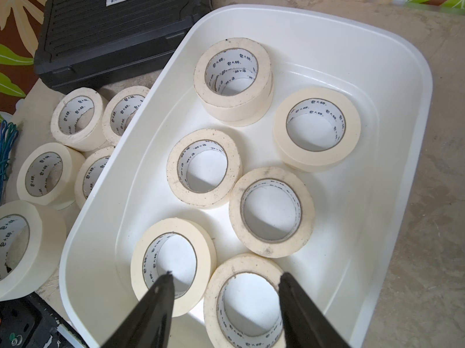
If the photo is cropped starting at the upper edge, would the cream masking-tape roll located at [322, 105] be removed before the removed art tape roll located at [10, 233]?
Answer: yes
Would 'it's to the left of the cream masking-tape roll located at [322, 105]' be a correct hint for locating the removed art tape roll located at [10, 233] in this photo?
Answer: yes
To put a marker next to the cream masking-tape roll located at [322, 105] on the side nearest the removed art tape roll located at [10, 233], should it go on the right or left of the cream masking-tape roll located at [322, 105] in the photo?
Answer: left
